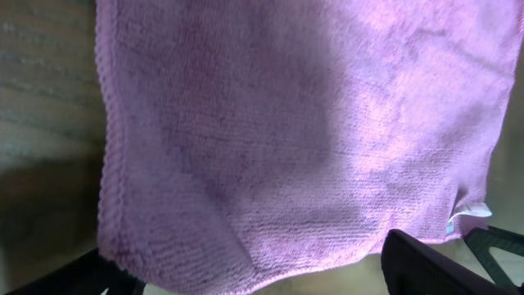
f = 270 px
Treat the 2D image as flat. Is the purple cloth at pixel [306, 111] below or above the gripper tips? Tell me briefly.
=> The purple cloth at pixel [306, 111] appears above the gripper tips in the 2D image.
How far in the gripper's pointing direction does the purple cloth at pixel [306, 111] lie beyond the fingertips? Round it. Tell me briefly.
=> 5 centimeters from the fingertips.
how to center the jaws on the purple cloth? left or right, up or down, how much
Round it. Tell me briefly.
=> About 2 centimeters right and 3 centimeters up.
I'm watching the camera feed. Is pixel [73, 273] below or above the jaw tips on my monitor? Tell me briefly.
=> Pixel [73, 273] appears below the jaw tips in the image.
